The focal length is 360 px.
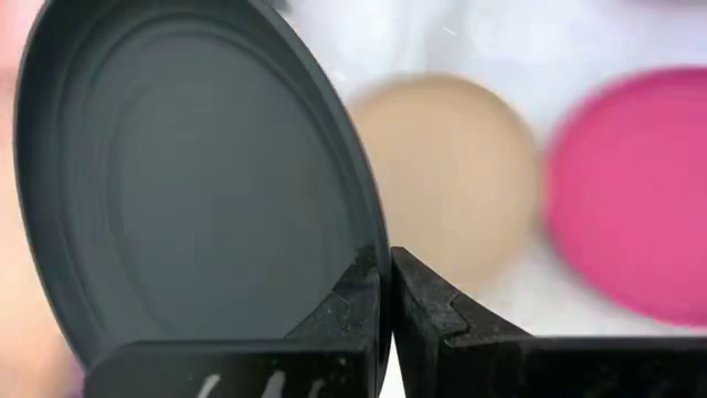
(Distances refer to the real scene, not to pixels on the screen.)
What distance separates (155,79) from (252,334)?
112 mm

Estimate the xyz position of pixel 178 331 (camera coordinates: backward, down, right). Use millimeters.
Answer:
(-162, 59, -81)

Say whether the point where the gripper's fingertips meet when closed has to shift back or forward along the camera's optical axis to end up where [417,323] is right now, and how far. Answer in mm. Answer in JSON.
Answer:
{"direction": "back", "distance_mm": 39}

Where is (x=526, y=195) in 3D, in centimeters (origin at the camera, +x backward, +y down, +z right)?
(-30.3, -0.6, 14.5)

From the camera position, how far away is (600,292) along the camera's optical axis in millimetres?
263

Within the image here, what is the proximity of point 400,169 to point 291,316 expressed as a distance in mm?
224

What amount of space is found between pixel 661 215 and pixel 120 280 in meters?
0.368

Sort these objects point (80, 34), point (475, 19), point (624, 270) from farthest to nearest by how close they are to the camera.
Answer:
1. point (475, 19)
2. point (624, 270)
3. point (80, 34)

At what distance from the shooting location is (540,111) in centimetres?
31.9

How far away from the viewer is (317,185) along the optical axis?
0.417ft

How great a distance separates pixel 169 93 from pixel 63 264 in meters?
0.110

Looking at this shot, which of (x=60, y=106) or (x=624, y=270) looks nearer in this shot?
(x=60, y=106)

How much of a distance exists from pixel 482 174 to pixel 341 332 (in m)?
0.289

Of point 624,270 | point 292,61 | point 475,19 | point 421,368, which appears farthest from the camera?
point 475,19

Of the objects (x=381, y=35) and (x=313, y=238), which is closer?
(x=313, y=238)

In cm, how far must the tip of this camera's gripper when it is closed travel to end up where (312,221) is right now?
3.6

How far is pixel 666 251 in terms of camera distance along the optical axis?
270 millimetres

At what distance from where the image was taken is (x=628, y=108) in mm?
293

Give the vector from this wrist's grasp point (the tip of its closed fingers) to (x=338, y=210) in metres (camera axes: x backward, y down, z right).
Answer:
(-0.016, -0.016, -0.016)

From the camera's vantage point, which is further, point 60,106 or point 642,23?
point 642,23

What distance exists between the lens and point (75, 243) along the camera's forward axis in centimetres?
17.9

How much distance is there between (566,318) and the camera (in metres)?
0.288

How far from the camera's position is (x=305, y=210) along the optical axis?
0.131 m

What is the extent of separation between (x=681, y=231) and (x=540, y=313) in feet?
0.396

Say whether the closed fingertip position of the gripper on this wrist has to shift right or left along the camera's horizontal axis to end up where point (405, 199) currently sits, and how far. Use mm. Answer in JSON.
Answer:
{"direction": "right", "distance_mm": 36}

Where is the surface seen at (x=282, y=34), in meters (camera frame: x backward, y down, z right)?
(-0.114, -0.054, -0.024)

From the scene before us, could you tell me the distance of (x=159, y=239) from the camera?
6.31 inches
